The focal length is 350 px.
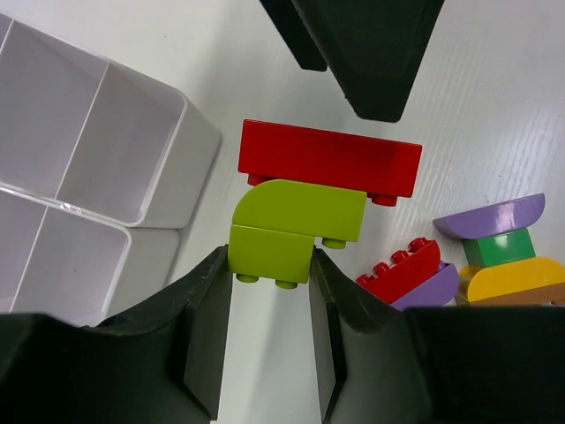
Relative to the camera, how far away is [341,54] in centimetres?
8.0

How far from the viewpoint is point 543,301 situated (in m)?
0.215

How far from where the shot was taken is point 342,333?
0.066 m

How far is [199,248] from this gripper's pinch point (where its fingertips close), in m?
0.154

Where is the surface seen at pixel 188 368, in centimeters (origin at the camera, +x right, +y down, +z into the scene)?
(-2.2, 3.6, 7.8)

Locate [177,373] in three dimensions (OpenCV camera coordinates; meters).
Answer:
(-0.023, 0.034, 0.072)

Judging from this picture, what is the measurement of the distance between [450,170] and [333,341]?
8.93 inches

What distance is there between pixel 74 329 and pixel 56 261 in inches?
9.04

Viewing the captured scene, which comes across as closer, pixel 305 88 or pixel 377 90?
pixel 377 90

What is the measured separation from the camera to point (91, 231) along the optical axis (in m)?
0.250

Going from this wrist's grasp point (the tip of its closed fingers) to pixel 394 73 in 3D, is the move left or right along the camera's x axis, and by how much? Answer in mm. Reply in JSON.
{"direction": "right", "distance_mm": 33}

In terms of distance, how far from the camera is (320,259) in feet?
0.413

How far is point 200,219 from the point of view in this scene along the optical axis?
0.290 meters

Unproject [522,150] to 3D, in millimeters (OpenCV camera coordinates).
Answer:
(175, -45, 253)

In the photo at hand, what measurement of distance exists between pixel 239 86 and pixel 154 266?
164 millimetres

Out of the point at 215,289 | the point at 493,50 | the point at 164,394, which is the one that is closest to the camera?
the point at 164,394

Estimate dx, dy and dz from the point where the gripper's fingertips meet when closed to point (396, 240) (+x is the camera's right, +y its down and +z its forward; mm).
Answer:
(91, 3, 114)

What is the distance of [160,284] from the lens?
0.927 feet

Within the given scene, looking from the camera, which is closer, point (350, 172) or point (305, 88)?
point (350, 172)

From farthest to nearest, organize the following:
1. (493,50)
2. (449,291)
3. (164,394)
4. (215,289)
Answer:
1. (493,50)
2. (449,291)
3. (215,289)
4. (164,394)

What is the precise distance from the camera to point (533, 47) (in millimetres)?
257

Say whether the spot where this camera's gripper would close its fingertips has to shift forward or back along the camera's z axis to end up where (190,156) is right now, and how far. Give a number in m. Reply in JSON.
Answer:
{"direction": "forward", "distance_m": 0.104}

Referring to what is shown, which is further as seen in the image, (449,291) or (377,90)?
(449,291)

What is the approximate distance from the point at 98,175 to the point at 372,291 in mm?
203

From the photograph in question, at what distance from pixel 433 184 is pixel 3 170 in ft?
0.973

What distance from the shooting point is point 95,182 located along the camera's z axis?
23.5 centimetres

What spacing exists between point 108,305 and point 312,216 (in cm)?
16.9
